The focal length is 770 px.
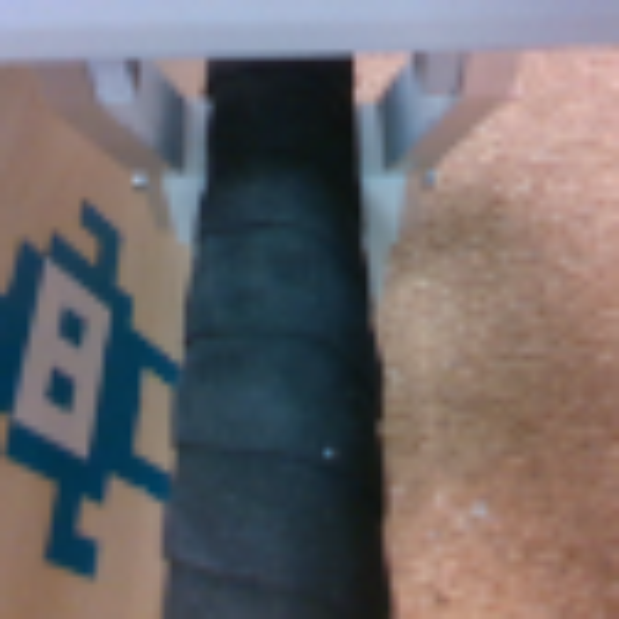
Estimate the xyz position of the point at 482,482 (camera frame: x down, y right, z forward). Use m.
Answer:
(0.055, 0.053, 0.247)

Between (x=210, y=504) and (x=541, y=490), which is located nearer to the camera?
(x=210, y=504)

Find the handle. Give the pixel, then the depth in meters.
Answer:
(276, 372), 0.110 meters

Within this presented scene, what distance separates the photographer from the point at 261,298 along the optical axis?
4.57 inches

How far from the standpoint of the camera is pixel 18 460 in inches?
5.14

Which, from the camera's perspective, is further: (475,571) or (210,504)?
(475,571)

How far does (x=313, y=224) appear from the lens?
4.92 inches

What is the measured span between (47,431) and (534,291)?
0.186m

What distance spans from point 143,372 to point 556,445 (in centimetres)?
13.8

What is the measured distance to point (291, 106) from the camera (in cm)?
14.0

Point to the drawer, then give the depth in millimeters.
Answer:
[77,224], 152 millimeters

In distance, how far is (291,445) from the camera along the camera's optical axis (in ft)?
0.344

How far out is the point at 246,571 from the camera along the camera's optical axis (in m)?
0.099

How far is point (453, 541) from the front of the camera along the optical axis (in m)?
0.242

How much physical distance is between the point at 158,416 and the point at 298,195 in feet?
0.229

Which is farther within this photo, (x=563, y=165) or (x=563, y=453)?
(x=563, y=165)

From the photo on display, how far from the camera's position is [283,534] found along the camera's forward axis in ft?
0.328

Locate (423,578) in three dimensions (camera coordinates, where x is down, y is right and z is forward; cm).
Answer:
(8.3, 3.3, 24.0)

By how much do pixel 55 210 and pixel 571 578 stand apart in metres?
0.173
